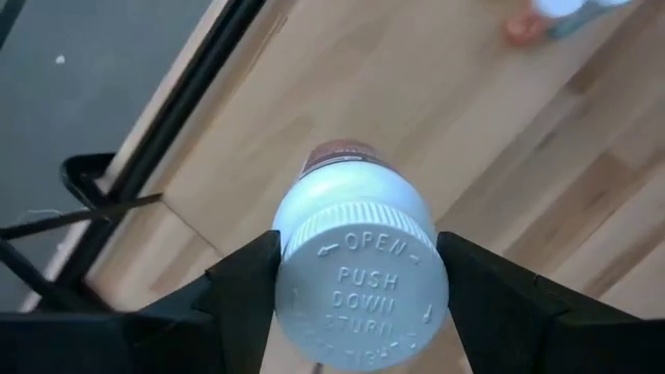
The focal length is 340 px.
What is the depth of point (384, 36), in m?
0.28
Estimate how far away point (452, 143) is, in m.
0.28
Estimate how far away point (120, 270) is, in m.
0.40
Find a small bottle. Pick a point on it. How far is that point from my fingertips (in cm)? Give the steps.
Where the fingertips would meet: at (365, 248), depth ≈ 11.0 cm
Small bottle: at (361, 289), depth ≈ 9.2 cm
Ahead = object depth - fingertip depth = 9.2 - 11.0 = -1.8 cm
Right of the fingertips ≈ -0.3 cm
Down from the fingertips ≈ 0.8 cm
Total distance = √(ahead² + right² + down²) = √((-1.8)² + (-0.3)² + 0.8²) = 2.0 cm
